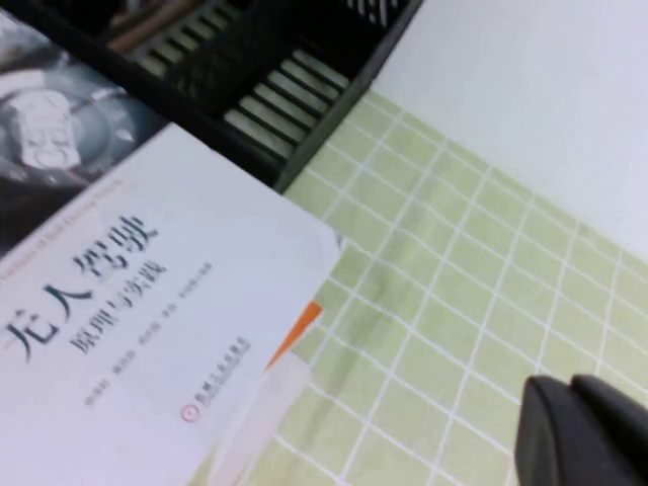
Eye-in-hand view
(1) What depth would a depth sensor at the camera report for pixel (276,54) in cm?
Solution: 53.7
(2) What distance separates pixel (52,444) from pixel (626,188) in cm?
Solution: 49.9
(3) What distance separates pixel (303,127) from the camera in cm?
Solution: 50.7
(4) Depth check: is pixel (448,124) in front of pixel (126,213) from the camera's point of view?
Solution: No
